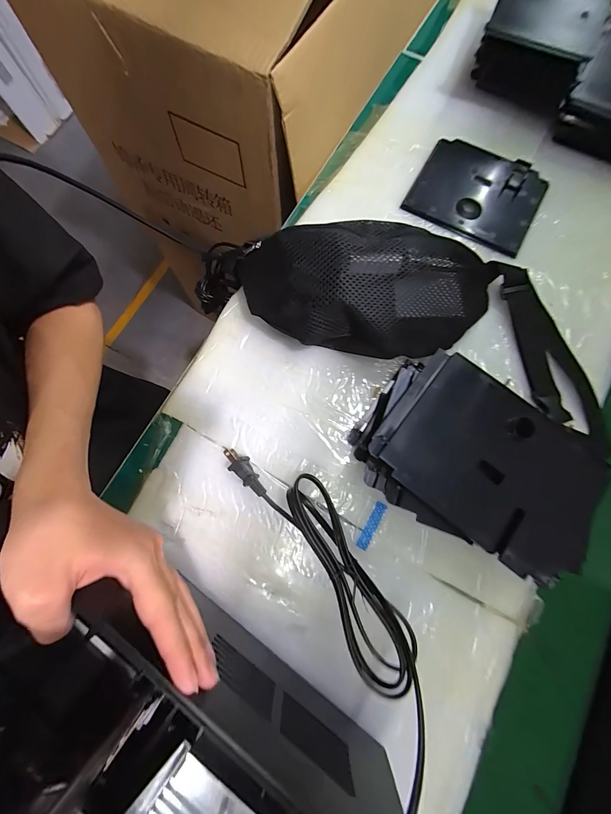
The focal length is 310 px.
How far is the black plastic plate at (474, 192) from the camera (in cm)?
39.9
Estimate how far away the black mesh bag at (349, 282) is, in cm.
32.7
